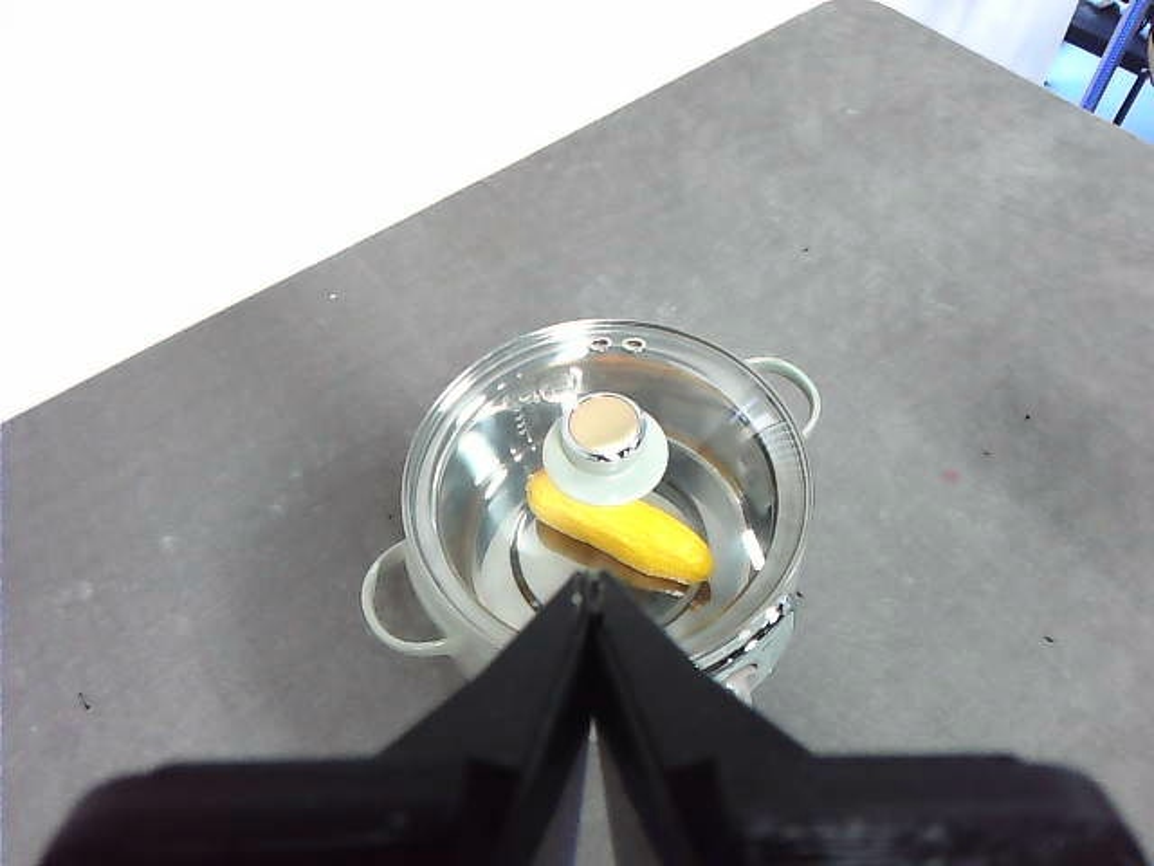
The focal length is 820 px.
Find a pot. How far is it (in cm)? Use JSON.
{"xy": [478, 560], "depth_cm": 52.8}
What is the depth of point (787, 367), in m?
0.548
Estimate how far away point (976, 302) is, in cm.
73.5
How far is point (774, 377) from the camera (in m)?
0.696
